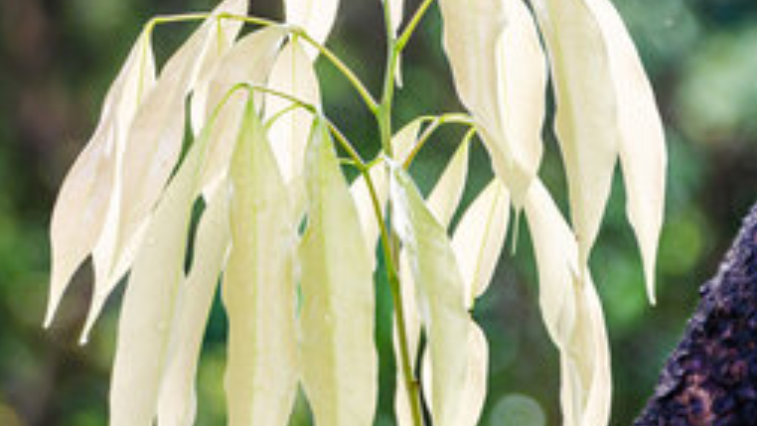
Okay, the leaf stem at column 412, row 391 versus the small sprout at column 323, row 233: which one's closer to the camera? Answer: the small sprout
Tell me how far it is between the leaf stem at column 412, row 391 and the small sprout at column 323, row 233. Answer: 12.8 cm
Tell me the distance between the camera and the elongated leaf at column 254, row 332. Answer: 69.8 cm
